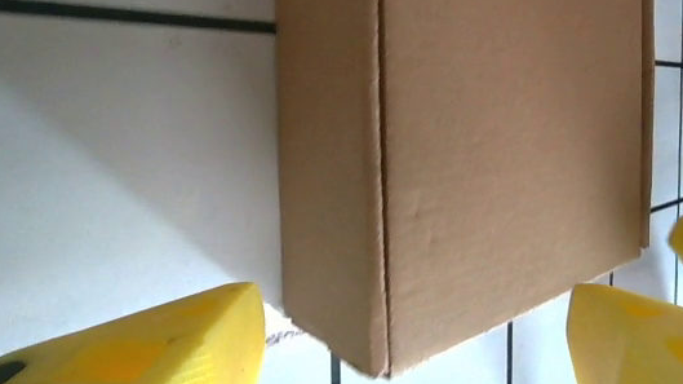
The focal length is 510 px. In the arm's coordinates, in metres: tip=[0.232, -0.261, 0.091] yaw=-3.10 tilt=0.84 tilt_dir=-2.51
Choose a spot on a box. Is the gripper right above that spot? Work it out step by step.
Box: pixel (500, 95)
Where the gripper would land: (229, 229)
Gap right in the image ≈ 0.063 m
Gap up in the image ≈ 0.040 m
Image right, in the arm's axes = (cos(yaw), sin(yaw)) = (cos(-3.10), sin(-3.10)) = (-0.999, -0.042)
Image up, in the arm's axes = (-sin(yaw), cos(yaw)) = (0.042, -0.999)
Move = gap right × image right + gap up × image up = 0.063 × (-0.999, -0.042) + 0.040 × (0.042, -0.999) = (-0.061, -0.043) m
Goal = tip + move = (0.232, -0.261) + (-0.061, -0.043) = (0.171, -0.304) m
Distance to move = √((-0.061)² + (-0.043)²) = 0.075 m
Lined up (within 0.02 m)? 0.075 ≥ 0.02, so no
